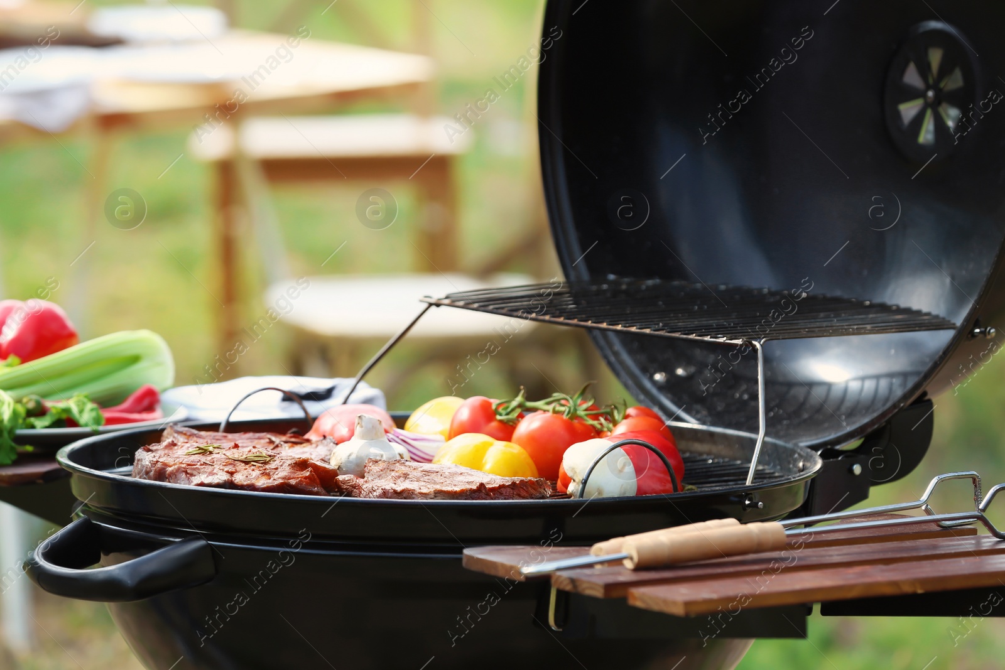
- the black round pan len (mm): 550
